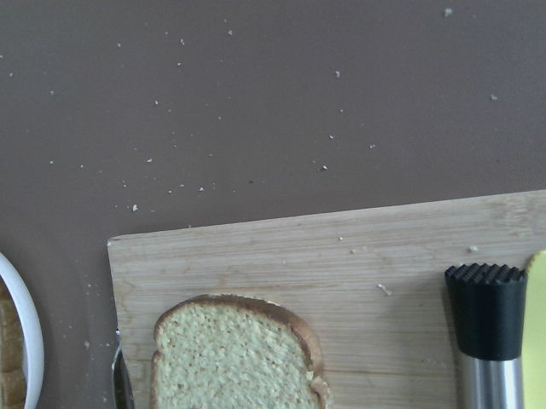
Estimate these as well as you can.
camera range to the spot at (517, 279): 16.6 cm.
camera range to the spot at (36, 311): 31.2 cm.
camera range to the spot at (489, 33): 19.9 cm.
camera range to the spot at (248, 138): 25.1 cm.
camera range to the spot at (321, 211): 23.6 cm.
camera range to the spot at (113, 83): 29.0 cm.
